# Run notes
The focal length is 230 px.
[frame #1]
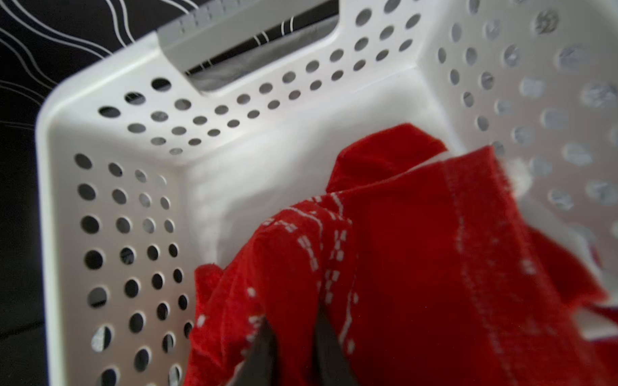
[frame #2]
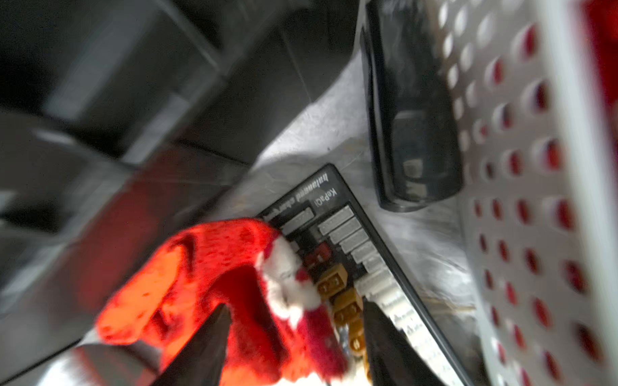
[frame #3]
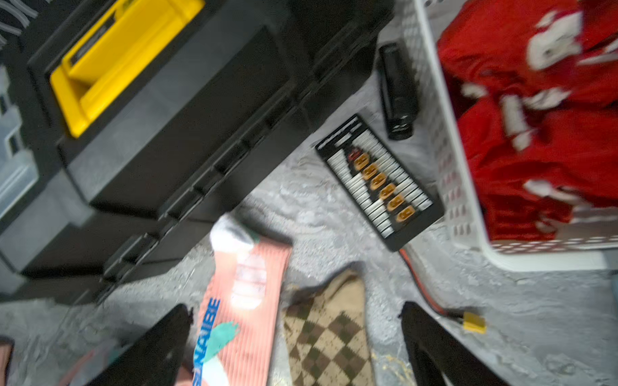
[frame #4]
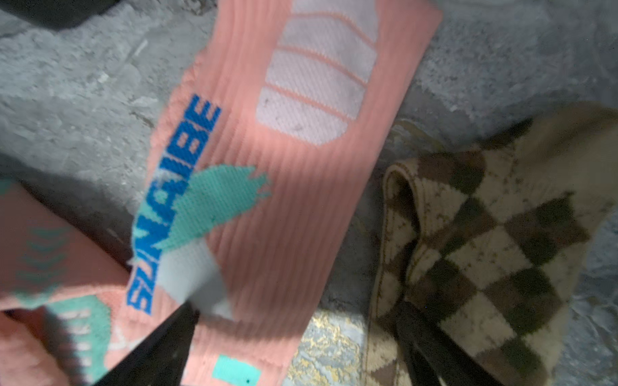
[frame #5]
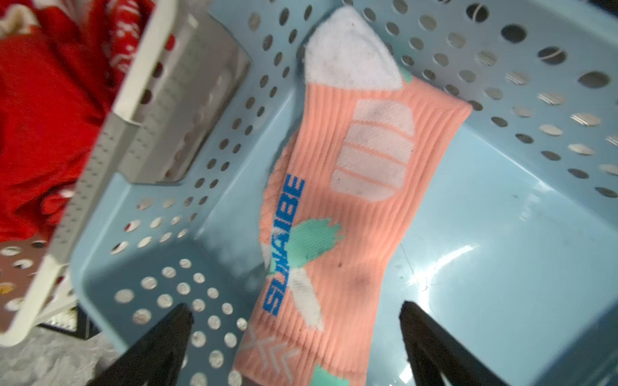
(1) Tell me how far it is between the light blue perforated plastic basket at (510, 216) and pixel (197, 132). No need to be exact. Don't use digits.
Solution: one hundred ninety-five millimetres
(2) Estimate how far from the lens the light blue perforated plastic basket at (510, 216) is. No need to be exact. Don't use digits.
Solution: one hundred fifty millimetres
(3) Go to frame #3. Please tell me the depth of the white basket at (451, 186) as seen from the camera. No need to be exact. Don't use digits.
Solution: two hundred fifteen millimetres
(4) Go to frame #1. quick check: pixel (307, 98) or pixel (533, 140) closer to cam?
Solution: pixel (533, 140)
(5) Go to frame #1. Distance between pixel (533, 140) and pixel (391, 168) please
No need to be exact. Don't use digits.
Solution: sixty-two millimetres
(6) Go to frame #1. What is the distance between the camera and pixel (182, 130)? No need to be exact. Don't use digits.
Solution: one hundred thirty-six millimetres
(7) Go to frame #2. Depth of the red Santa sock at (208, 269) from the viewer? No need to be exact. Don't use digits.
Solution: one hundred ten millimetres
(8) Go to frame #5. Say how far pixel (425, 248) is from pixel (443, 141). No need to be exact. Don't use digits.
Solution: sixty-seven millimetres
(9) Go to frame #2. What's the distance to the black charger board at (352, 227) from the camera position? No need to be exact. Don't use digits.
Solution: one hundred twenty-three millimetres
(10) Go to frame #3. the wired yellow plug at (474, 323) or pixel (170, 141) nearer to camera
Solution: pixel (170, 141)
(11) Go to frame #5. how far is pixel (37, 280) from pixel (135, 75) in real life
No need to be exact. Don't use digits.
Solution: one hundred thirteen millimetres
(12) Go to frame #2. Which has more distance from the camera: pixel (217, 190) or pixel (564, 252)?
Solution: pixel (217, 190)
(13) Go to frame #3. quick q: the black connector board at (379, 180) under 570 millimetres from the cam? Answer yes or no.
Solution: yes
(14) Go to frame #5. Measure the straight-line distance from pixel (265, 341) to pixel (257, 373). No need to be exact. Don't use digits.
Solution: fifteen millimetres
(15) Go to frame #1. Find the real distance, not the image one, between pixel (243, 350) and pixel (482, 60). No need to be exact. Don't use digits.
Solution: one hundred fifty-six millimetres
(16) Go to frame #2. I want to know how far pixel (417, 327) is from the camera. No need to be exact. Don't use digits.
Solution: one hundred thirteen millimetres
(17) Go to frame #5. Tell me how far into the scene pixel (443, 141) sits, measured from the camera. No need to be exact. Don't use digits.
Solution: one hundred thirty-five millimetres
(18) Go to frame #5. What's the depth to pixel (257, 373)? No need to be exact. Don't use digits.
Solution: one hundred thirty-three millimetres
